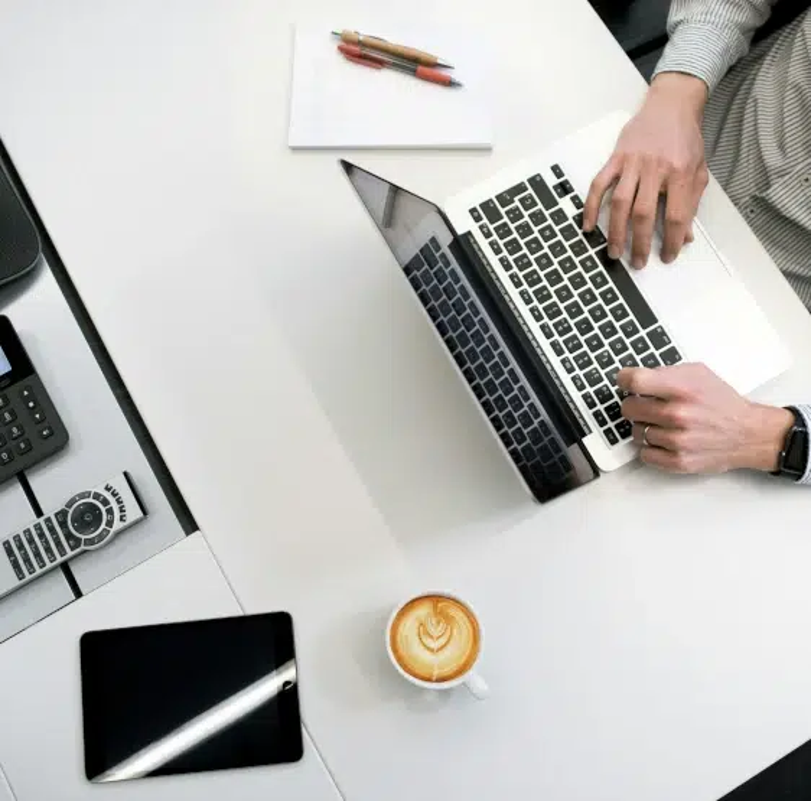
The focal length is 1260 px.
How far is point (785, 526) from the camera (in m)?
1.178
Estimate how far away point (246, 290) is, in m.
1.235
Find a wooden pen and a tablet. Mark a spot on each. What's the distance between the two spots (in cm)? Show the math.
Wooden pen: pixel (390, 48), depth: about 126.4 cm
Tablet: pixel (189, 696), depth: about 116.4 cm
Difference across the image: about 65.5 cm
Depth difference = 126.4 - 116.4 = 10.0 cm
Straight-line distance = sqrt(difference across the image^2 + depth difference^2) = sqrt(65.5^2 + 10.0^2) = 66.3 cm
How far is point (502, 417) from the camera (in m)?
1.151
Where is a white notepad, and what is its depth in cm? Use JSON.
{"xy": [388, 95], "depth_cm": 126.6}
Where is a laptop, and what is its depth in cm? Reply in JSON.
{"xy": [563, 309], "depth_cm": 118.0}
